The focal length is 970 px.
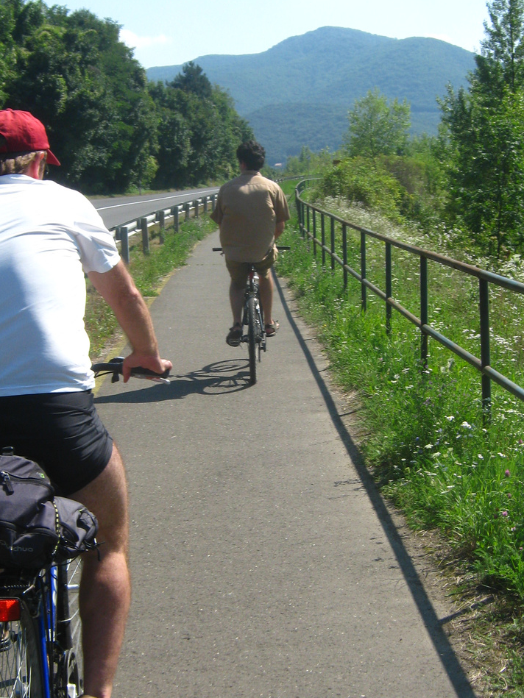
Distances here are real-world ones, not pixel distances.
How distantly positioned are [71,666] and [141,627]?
3.65 feet

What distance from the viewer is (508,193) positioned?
140 ft

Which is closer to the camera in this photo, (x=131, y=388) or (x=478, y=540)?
(x=478, y=540)

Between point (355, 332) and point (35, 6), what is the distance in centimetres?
6662

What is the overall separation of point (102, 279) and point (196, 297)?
11.9 m

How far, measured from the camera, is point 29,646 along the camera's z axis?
250cm

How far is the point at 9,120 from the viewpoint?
114 inches

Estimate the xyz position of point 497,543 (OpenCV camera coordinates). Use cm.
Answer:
(103, 85, 430)

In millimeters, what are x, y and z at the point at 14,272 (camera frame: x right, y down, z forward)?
(-664, -205, 2593)

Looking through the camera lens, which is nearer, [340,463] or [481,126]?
[340,463]

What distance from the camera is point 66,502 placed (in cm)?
256

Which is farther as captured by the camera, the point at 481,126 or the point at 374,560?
the point at 481,126

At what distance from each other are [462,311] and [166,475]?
5.60 metres

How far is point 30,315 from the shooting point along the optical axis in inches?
101

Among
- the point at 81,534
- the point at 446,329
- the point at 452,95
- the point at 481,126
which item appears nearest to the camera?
the point at 81,534

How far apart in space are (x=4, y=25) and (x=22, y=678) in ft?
211

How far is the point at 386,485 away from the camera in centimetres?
576

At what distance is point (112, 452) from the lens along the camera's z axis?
2831mm

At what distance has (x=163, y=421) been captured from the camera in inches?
297

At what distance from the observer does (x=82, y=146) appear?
212 feet

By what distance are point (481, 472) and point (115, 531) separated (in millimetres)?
2764

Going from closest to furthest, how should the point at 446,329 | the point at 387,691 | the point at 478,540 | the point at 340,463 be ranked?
1. the point at 387,691
2. the point at 478,540
3. the point at 340,463
4. the point at 446,329

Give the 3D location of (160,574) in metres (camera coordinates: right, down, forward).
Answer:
(-0.48, 1.06, 4.55)
